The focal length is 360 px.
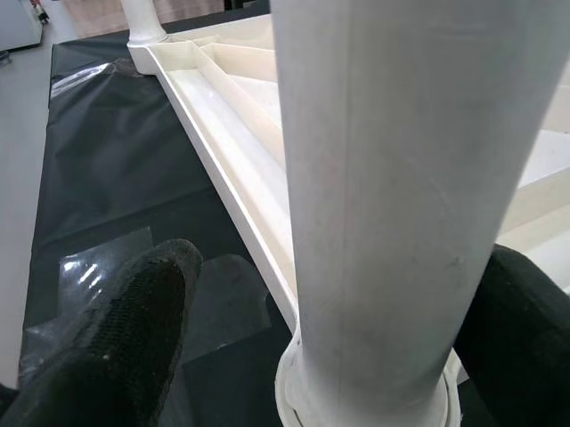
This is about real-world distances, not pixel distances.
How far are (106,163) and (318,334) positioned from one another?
302 mm

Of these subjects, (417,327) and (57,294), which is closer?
(417,327)

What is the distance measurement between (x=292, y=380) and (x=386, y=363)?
0.036 m

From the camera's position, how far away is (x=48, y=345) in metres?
0.189

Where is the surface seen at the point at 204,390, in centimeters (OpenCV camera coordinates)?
(-3.7, 7.9, 16.4)

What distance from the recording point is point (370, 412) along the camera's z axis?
8.0 cm

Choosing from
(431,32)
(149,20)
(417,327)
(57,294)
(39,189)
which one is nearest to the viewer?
(431,32)

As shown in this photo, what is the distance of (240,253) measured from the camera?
22.3 cm

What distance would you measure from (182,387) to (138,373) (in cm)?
11.8

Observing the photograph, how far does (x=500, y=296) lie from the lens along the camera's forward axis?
2.73 inches

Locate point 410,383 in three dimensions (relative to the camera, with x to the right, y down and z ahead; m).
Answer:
(0.025, 0.035, 0.075)

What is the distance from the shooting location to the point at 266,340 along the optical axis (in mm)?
181

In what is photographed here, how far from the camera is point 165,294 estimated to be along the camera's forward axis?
0.243ft

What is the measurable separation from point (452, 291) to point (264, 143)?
0.802ft

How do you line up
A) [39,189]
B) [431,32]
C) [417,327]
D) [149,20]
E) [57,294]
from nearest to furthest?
[431,32] < [417,327] < [57,294] < [39,189] < [149,20]

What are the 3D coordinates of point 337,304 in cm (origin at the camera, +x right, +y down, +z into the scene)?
(0.9, 1.6, 6.6)

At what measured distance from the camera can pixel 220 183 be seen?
241mm

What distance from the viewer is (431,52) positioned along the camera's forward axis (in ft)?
0.143

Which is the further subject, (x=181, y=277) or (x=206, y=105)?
(x=206, y=105)

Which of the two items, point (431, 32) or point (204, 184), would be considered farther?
point (204, 184)

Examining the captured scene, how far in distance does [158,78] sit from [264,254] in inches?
13.75

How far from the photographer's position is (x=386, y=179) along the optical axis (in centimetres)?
5.1

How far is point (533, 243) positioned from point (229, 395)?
0.565 feet
